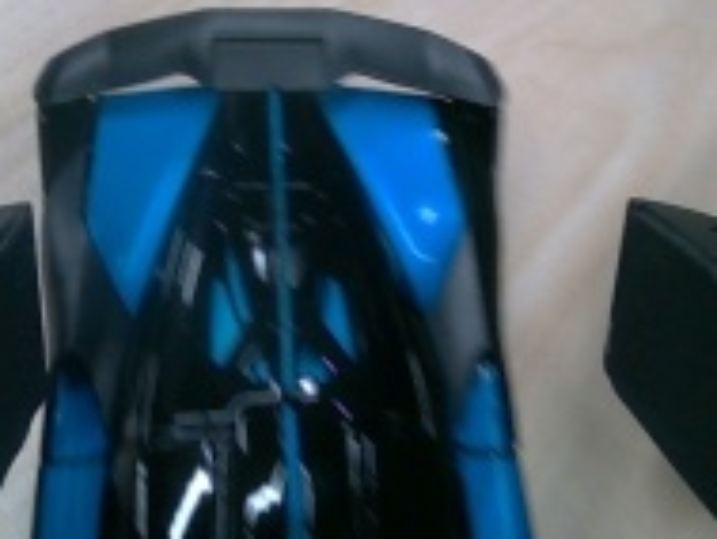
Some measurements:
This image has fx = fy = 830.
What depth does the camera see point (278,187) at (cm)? About 11.3 cm.
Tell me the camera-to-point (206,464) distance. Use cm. About 10.0 cm.
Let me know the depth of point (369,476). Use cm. About 10.3 cm.
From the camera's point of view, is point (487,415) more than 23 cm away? No.
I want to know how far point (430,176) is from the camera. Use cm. About 12.0 cm.
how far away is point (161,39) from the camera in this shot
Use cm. About 11.9 cm.
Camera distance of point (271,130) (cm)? About 11.6 cm.
